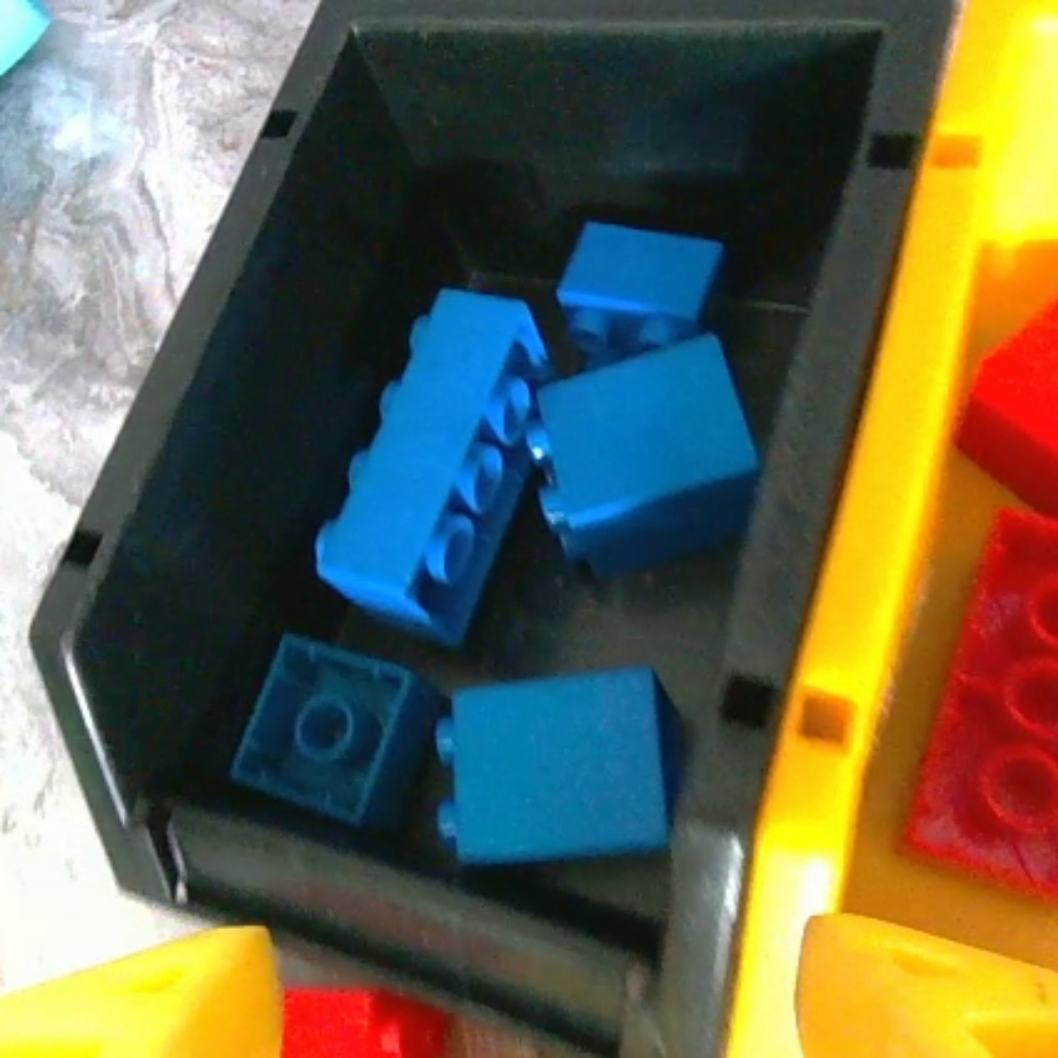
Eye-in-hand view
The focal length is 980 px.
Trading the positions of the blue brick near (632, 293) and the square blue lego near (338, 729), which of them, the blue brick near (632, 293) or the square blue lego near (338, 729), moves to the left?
the blue brick
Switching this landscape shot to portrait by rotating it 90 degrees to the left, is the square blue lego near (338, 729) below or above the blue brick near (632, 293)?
below
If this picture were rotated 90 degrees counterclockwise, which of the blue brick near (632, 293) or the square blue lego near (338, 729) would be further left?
the blue brick
